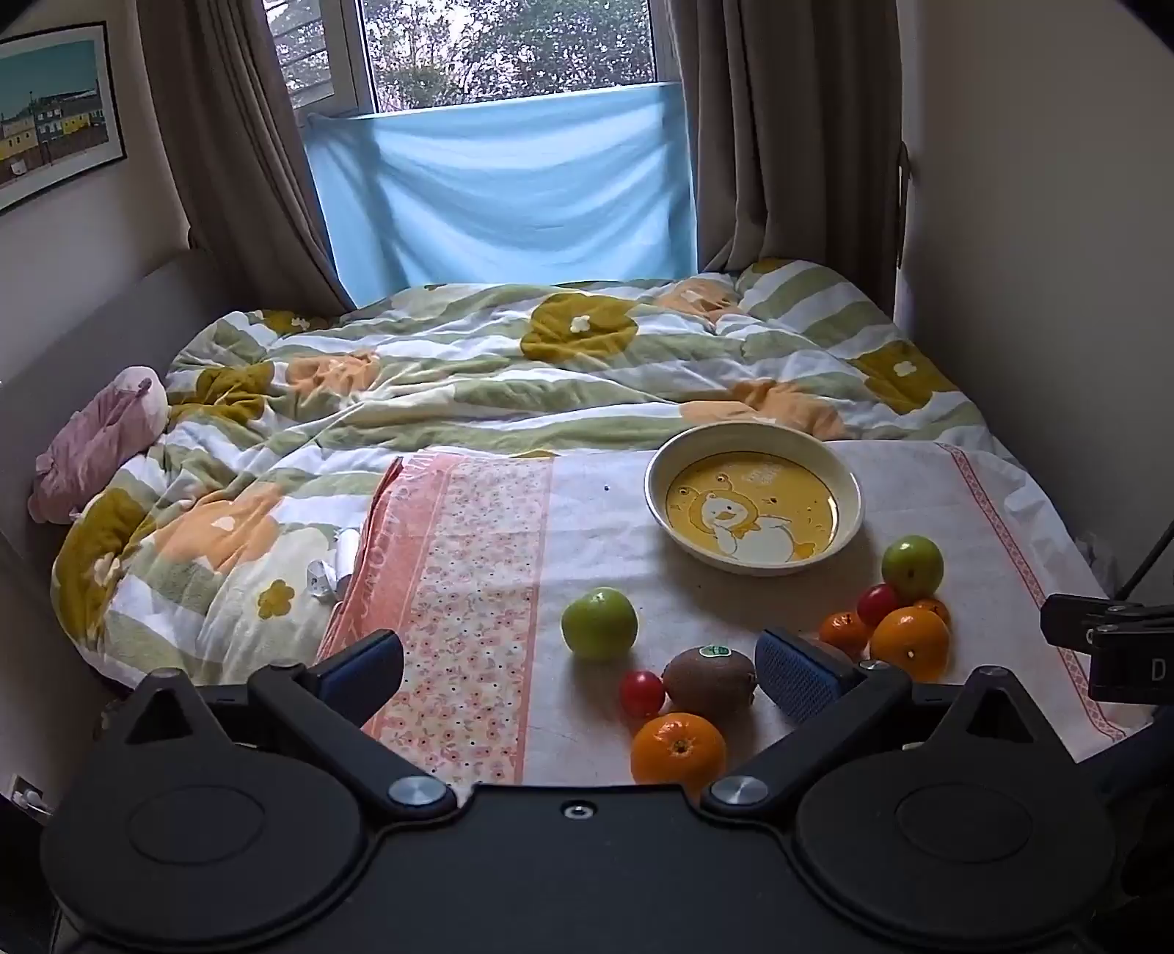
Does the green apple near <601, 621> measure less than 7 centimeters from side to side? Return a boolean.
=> True
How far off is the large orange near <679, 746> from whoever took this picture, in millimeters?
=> 294 millimeters.
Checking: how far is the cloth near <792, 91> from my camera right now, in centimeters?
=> 98.3 centimeters.
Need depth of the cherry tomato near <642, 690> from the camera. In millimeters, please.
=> 348 millimeters.
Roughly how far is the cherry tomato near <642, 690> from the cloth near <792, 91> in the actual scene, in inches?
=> 55.3 inches.
